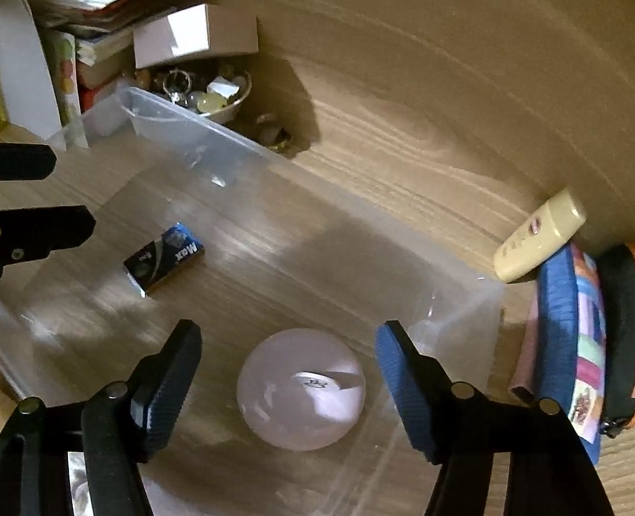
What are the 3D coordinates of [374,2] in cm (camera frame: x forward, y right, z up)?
(16.8, 4.5, 17.5)

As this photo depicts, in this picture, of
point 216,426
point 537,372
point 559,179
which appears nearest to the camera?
point 216,426

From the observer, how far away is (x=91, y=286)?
0.537 feet

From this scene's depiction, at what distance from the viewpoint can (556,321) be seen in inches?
7.34

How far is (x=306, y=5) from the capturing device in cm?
18.3

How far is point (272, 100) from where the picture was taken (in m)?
0.26

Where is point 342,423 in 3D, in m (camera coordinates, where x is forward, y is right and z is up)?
(0.135, 0.013, -0.077)

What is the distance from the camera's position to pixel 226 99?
0.652ft

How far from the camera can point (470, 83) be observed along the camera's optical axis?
7.48 inches

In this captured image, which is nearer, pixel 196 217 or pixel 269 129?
pixel 196 217

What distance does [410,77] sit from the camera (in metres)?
0.20

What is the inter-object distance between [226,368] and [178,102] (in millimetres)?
176

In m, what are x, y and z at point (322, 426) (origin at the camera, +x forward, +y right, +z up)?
(0.131, 0.004, -0.076)

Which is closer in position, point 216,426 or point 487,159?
point 216,426

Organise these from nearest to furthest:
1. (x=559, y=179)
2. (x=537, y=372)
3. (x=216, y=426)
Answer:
1. (x=216, y=426)
2. (x=537, y=372)
3. (x=559, y=179)

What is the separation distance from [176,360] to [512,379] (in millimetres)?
241

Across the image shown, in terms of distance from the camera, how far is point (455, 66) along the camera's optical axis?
18.5 centimetres

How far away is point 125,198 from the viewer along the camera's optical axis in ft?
0.66

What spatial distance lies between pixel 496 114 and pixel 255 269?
211 mm

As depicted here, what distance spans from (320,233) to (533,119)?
188 mm

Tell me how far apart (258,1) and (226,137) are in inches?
5.50

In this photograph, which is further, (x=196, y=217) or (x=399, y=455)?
(x=196, y=217)

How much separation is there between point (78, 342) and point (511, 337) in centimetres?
31.9
